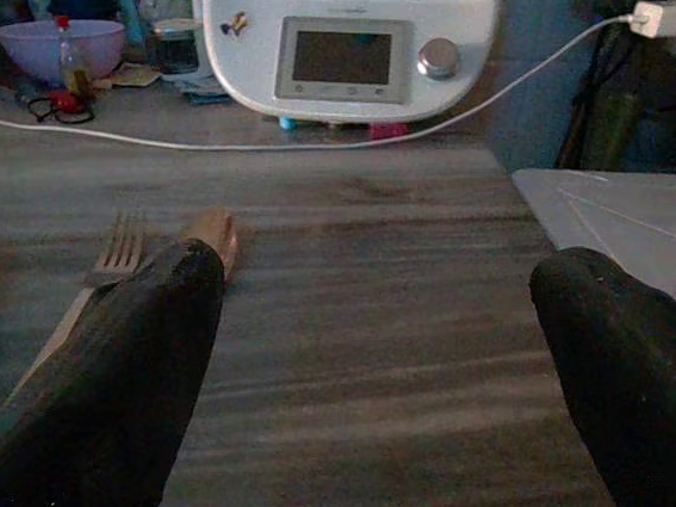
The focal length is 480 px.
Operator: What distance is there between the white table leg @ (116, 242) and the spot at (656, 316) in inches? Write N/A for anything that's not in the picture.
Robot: N/A
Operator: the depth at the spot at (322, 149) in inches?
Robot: 16.2
